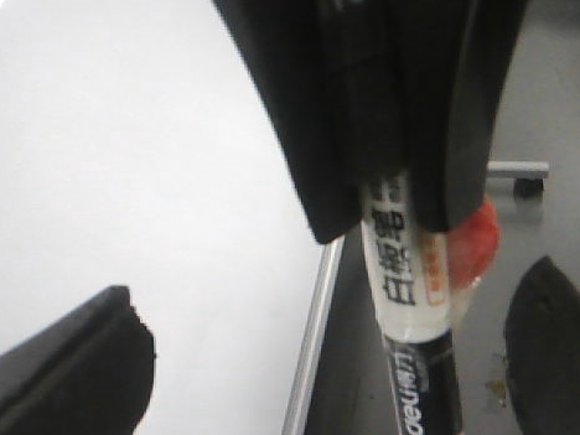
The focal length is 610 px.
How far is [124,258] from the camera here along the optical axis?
15.83 inches

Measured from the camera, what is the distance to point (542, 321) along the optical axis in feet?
0.335

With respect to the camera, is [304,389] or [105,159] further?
[304,389]

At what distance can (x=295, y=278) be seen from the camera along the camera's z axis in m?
0.464

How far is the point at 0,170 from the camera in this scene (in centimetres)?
37.3

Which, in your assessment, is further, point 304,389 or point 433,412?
point 304,389

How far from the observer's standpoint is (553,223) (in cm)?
113.3

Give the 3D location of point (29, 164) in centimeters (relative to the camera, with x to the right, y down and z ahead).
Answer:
(-15.7, -3.3, 38.1)

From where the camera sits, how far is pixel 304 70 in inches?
3.63

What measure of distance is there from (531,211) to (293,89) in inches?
45.94

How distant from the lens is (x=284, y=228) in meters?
0.464

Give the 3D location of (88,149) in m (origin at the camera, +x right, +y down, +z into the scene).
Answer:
(-0.129, -0.044, 0.400)

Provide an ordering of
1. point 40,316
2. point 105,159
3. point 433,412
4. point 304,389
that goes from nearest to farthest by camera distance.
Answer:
point 433,412, point 40,316, point 105,159, point 304,389

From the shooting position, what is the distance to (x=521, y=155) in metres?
1.223

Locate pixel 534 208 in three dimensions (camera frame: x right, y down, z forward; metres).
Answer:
(0.476, -0.017, 1.159)

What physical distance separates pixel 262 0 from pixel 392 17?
19 mm

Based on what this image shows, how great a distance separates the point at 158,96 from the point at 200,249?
11.1cm

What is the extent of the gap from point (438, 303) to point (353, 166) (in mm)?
31

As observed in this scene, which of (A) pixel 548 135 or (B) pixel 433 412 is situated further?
(A) pixel 548 135

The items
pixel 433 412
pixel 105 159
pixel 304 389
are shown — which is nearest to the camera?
pixel 433 412

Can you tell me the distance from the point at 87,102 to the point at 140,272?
115 mm

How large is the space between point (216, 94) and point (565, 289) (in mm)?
379

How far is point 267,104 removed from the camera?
3.71 inches
